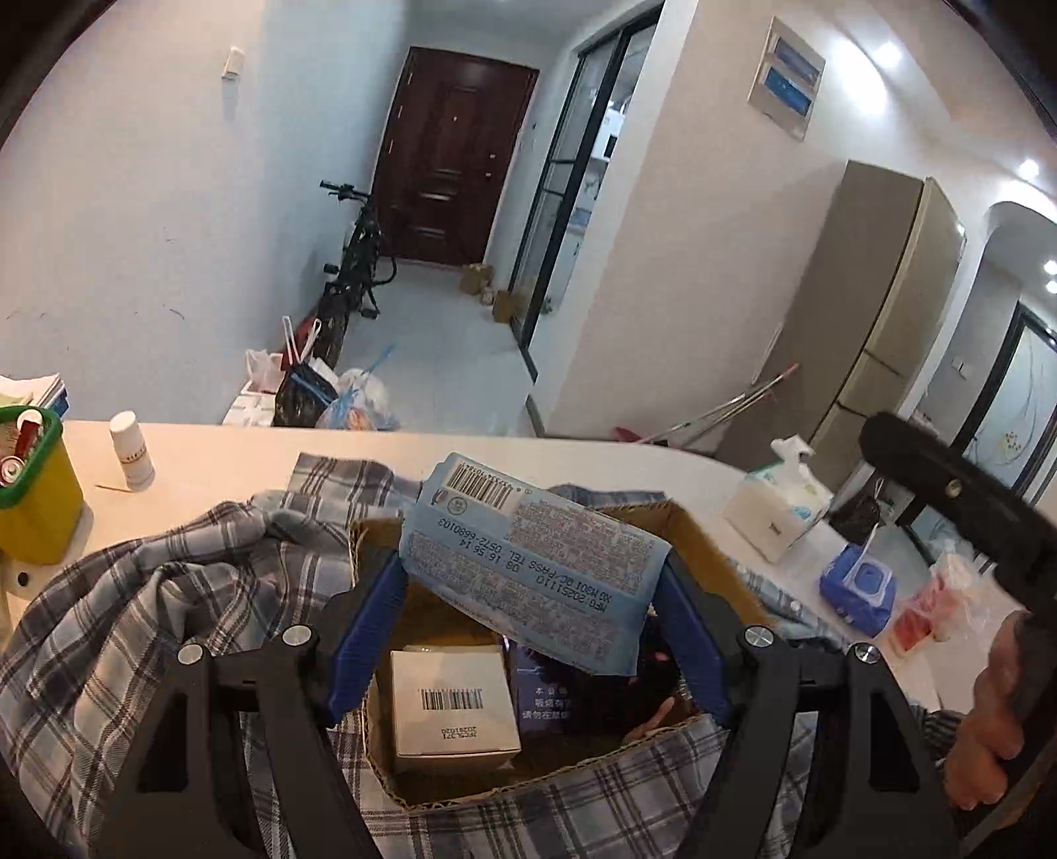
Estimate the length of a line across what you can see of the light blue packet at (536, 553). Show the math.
Physical span ≈ 4.1 cm
Endpoints: (502, 634), (560, 497)
Span in pixels = √((560 - 502)² + (634 - 497)²) = 149 px
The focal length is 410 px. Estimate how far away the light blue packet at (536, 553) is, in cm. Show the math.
Depth = focal length × physical span / span in pixels = 410 × 4.1 / 149 = 11.3 cm
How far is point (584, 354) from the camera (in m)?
1.498
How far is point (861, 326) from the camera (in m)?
1.138
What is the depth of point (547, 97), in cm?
235.2
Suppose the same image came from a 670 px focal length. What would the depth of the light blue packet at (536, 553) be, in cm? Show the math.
Depth = focal length × physical span / span in pixels = 670 × 4.1 / 149 = 18.4 cm
